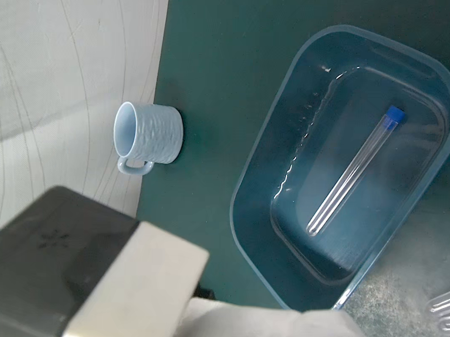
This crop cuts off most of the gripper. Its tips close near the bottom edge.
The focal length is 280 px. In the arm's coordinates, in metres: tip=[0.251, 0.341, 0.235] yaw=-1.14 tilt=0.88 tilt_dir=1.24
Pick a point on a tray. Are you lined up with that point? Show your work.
Tray: pixel (262, 169)
Where the gripper would land, going straight down: (428, 252)
Error right in the picture: about -0.161 m
Error up in the picture: about 0.077 m
Picture right, in the arm's axes = (cos(yaw), sin(yaw)) = (cos(-1.14), sin(-1.14)) = (0.418, -0.909)
Picture up, in the arm's axes = (-sin(yaw), cos(yaw)) = (0.909, 0.418)
Move = error right * picture right + error up * picture up = -0.161 * (0.418, -0.909) + 0.077 * (0.909, 0.418) = (0.003, 0.179) m
New position = tip + move = (0.251, 0.341) + (0.003, 0.179) = (0.254, 0.520) m
Distance to move = sqrt(0.003^2 + 0.179^2) = 0.179 m
Lined up (within 0.02 m)? 0.179 >= 0.02, so no
